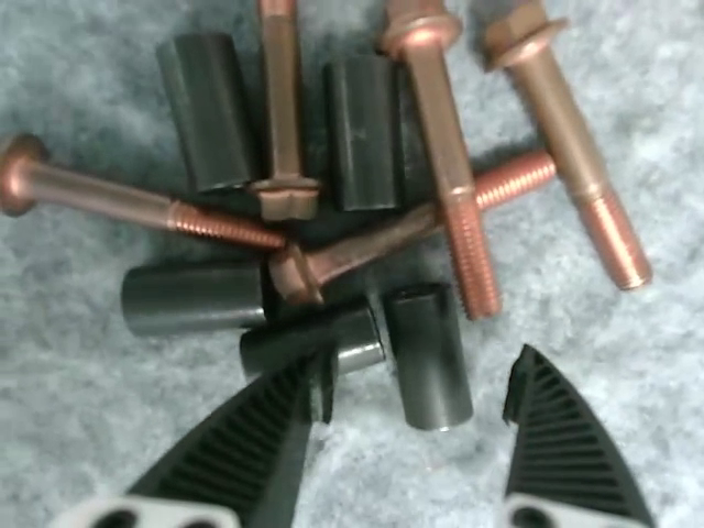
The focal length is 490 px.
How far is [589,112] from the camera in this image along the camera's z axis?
0.134m

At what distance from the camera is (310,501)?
0.497 ft

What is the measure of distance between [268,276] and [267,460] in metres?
0.054

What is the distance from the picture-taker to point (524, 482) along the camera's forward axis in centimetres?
8.2

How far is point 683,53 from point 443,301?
0.299 ft

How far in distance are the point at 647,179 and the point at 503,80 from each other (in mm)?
48

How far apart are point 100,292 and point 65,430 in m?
0.044

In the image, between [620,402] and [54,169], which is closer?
[54,169]

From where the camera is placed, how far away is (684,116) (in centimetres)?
13.4

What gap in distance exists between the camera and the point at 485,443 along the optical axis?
0.487 feet

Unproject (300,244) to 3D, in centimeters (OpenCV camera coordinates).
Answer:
(-1.8, -0.5, 13.5)

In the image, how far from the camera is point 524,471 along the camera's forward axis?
85mm

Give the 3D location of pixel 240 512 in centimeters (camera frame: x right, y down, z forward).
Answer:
(-2.0, 3.9, 7.9)

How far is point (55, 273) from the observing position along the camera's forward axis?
13.6cm

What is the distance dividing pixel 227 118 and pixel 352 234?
0.043 meters

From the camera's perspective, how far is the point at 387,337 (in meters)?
0.142

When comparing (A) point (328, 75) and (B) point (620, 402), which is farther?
(B) point (620, 402)

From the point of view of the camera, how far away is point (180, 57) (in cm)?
11.4

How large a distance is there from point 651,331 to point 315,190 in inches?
4.09

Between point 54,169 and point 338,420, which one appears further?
point 338,420

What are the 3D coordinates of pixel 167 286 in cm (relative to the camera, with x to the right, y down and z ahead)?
(-5.0, 0.6, 12.7)
